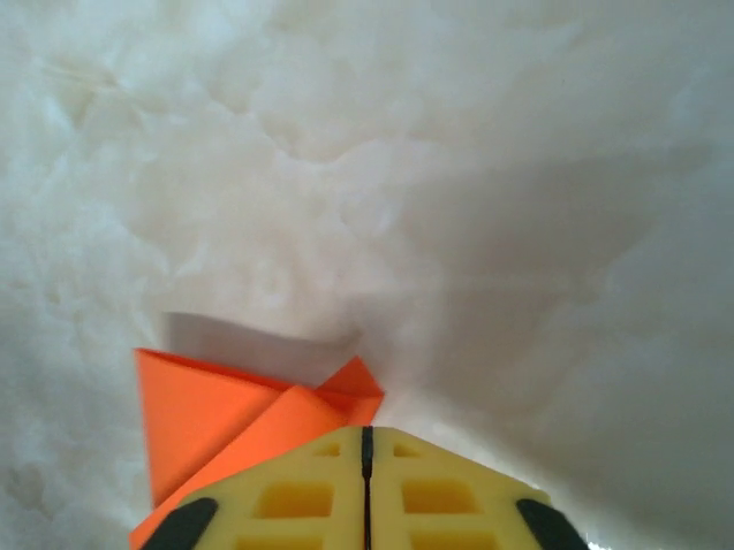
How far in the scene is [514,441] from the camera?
95 millimetres

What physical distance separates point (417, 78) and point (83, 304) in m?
0.161

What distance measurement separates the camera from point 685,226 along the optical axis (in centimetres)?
7.6

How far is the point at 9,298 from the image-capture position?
8.64 inches

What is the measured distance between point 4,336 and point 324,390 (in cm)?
20.7

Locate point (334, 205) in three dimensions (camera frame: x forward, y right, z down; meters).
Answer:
(0.113, -0.008, -0.017)

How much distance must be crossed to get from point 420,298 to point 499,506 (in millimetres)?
50

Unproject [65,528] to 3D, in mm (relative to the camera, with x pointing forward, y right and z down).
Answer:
(210, -143, 120)

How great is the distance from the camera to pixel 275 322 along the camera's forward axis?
0.419 ft

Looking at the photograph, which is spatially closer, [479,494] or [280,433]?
[479,494]

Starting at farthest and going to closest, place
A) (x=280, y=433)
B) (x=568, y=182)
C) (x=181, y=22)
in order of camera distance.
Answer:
1. (x=181, y=22)
2. (x=280, y=433)
3. (x=568, y=182)

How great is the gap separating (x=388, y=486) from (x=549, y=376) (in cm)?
4.2

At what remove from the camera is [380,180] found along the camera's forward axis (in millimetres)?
106

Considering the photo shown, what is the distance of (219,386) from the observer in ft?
0.406

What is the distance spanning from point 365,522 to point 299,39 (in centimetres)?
10.9

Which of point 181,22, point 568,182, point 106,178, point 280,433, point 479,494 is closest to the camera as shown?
point 479,494

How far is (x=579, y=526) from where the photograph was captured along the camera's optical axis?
89 mm

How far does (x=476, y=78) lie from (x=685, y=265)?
52 millimetres

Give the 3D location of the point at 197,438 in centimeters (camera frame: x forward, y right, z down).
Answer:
(13.1, -4.9, 4.8)

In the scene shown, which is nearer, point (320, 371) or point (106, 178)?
point (320, 371)

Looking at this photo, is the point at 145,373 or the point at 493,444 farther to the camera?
the point at 145,373

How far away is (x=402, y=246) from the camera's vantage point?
4.12 inches

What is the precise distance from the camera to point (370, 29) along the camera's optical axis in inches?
4.10
